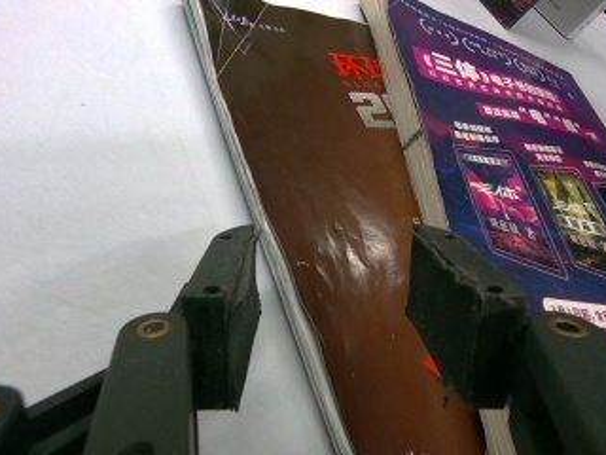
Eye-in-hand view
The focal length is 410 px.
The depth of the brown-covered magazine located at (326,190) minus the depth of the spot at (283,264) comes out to 28 mm.
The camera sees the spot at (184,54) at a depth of 174 mm.
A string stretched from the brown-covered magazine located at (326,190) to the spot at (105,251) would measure 79 mm.
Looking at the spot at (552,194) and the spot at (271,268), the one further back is the spot at (552,194).
